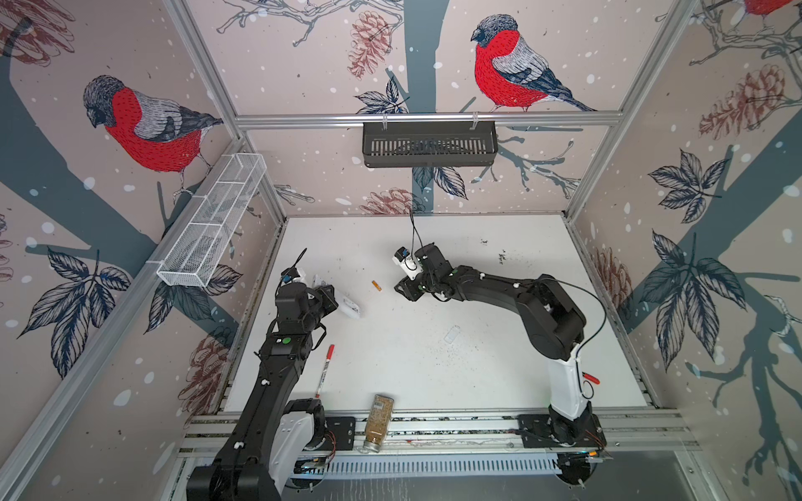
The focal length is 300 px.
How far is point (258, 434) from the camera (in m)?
0.437
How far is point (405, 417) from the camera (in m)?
0.783
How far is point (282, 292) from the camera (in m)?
0.627
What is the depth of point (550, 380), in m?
0.628
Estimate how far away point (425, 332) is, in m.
0.922
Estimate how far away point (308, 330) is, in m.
0.633
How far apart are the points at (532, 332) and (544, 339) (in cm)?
2.3
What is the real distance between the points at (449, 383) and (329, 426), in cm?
32.8
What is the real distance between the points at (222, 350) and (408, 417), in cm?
59.2
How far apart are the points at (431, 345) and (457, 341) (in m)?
0.078
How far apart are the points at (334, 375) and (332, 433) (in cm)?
14.5
